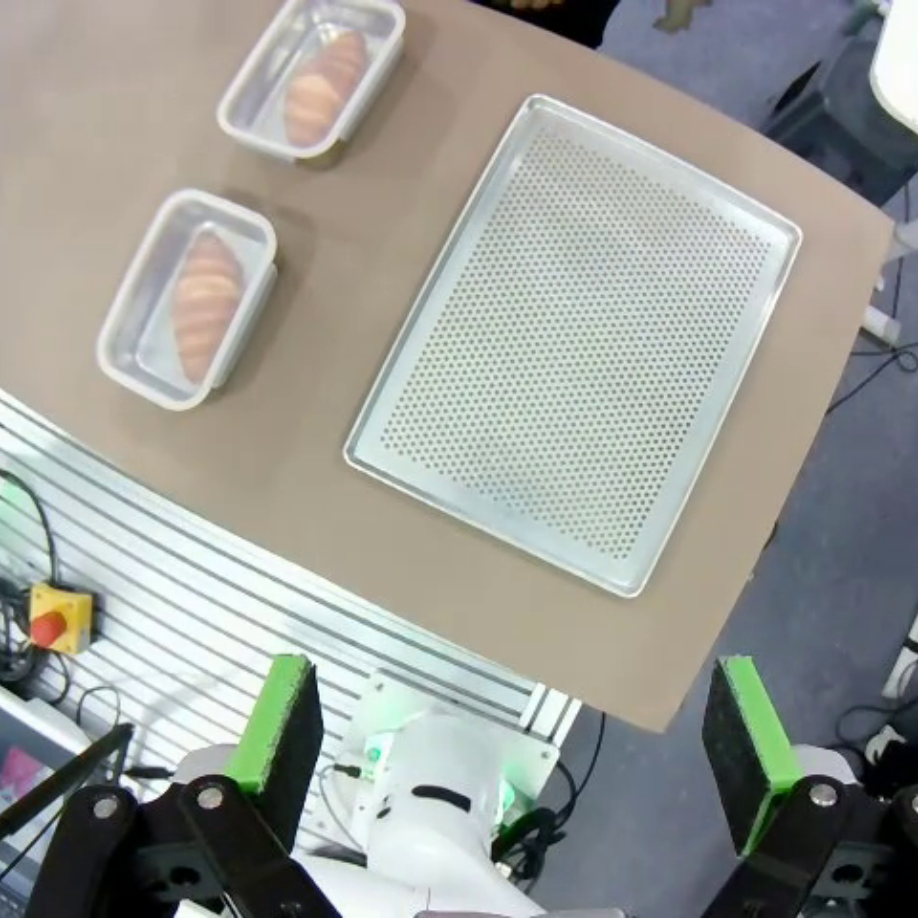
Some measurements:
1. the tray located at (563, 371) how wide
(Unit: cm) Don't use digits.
thirty-one centimetres
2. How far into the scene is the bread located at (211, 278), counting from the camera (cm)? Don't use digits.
sixty centimetres
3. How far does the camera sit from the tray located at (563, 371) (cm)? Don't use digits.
sixty-four centimetres
